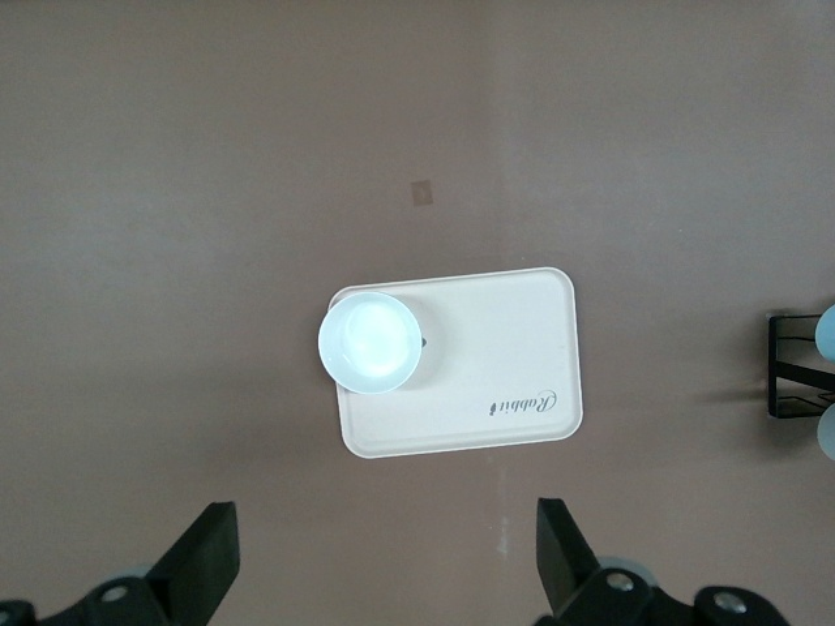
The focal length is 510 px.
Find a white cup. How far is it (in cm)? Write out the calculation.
Location: (369, 331)
Opposite edges: (318, 342), (422, 342)
Size in the image = 422 - 318 = 104 px
Real size ≈ 12.0 cm
Distance = focal length × real size / size in the image = 510 × 12.0 / 104 = 58.8 cm
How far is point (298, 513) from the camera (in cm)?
65.5
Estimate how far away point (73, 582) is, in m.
0.662
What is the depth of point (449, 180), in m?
0.620
